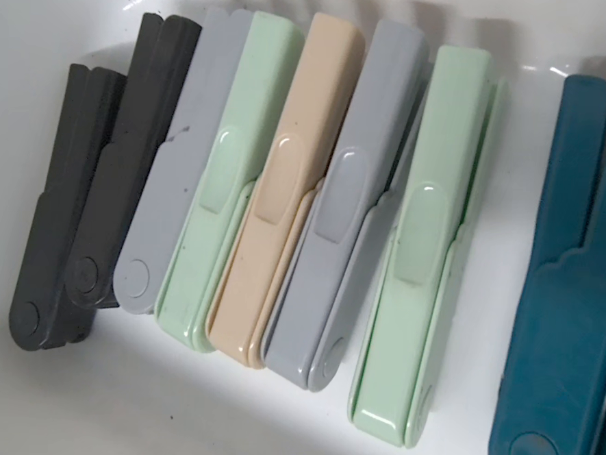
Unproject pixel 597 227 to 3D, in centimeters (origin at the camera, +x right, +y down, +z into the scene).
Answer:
(10.0, 0.0, 14.0)

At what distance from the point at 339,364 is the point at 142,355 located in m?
0.12

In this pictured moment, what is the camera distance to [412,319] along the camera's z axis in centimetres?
16.4

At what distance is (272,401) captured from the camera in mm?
229

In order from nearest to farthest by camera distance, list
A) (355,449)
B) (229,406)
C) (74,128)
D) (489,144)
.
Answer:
(489,144) → (355,449) → (229,406) → (74,128)

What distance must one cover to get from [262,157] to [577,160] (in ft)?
0.41

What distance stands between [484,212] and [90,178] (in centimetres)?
19.7

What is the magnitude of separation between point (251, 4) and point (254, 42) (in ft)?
0.13

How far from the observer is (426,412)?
179 mm

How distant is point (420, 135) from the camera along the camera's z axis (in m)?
0.16

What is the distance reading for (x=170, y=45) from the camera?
0.781ft

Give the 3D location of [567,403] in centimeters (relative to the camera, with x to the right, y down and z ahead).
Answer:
(8.9, 5.5, 14.2)

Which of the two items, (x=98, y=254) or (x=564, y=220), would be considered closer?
(x=564, y=220)

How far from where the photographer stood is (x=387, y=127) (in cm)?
17.1

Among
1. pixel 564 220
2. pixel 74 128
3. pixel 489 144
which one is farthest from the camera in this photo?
pixel 74 128

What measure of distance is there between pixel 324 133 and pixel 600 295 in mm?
116

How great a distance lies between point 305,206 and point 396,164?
0.04 metres

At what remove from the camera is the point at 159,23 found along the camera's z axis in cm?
24.7

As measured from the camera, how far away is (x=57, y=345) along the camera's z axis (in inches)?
10.75

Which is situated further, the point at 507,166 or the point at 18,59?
the point at 18,59

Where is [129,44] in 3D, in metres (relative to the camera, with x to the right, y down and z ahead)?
(-0.092, -0.094, 0.276)

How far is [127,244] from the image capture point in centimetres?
24.0

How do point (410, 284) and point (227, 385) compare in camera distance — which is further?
point (227, 385)
